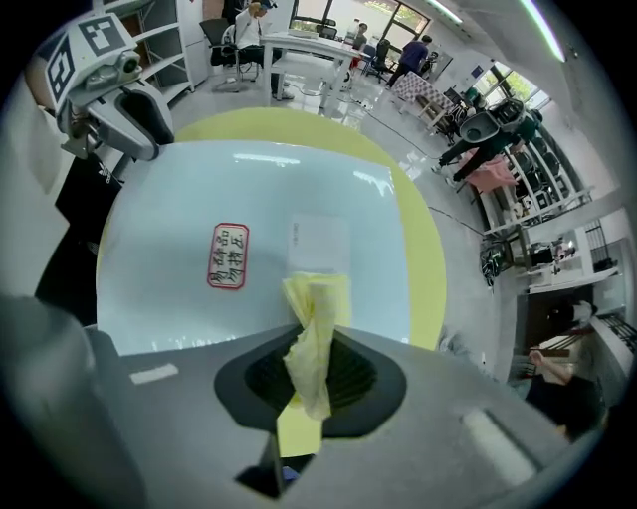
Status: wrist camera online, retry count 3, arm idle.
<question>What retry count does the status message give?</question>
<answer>The retry count is 3.</answer>
<question>closer one? point x=381, y=162 / point x=232, y=225</question>
<answer>Point x=232, y=225</answer>
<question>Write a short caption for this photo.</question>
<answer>A wrist camera looks over a pale tabletop in a busy workspace, with a crumpled yellow cloth at the gripper.</answer>
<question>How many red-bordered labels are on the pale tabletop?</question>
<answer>Just one.</answer>
<question>In this picture, how far from the camera is point x=427, y=162? Roughly is fine.</question>
<answer>Roughly 64 in</answer>
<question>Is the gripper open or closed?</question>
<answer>The gripper looks closed on the crumpled yellow cloth.</answer>
<question>Who's farther from the camera here, the label seen at x=228, y=255 or point x=441, y=233?</question>
<answer>Point x=441, y=233</answer>
